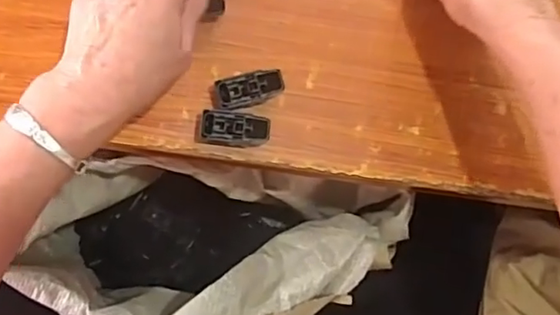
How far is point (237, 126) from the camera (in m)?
0.408
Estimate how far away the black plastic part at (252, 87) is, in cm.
42.7
